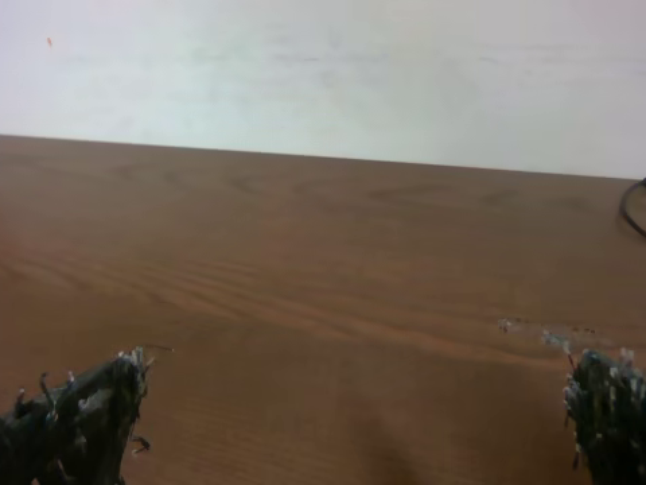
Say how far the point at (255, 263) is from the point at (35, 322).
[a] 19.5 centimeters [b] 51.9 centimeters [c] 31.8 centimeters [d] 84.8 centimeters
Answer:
[a] 19.5 centimeters
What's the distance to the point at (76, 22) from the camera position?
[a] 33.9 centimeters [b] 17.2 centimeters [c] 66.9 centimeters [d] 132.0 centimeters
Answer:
[c] 66.9 centimeters
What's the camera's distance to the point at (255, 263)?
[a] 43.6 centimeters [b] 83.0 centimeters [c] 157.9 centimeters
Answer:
[a] 43.6 centimeters
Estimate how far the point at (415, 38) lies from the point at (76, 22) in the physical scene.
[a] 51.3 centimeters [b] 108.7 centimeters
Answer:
[a] 51.3 centimeters
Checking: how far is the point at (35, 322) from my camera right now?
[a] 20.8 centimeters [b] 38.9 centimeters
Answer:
[b] 38.9 centimeters
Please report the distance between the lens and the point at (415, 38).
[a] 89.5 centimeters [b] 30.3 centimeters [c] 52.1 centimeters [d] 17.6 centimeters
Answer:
[c] 52.1 centimeters
